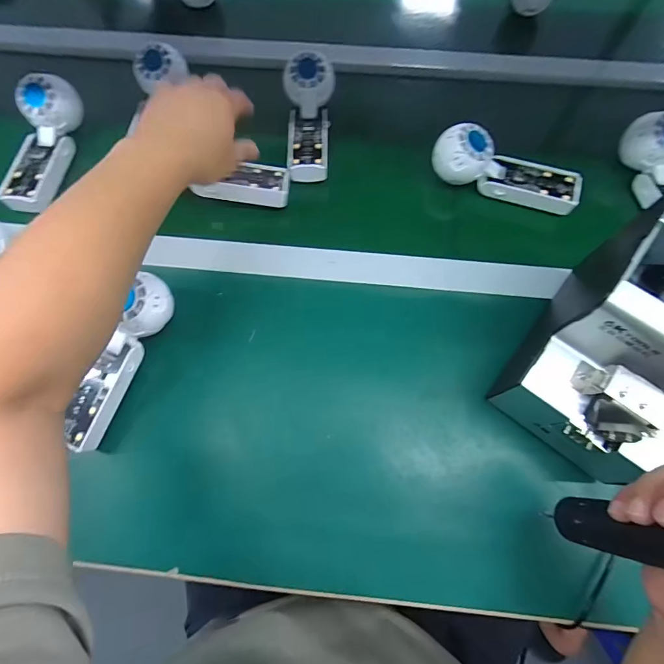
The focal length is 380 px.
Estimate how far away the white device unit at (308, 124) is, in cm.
47.4
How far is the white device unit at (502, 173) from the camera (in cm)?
44.5
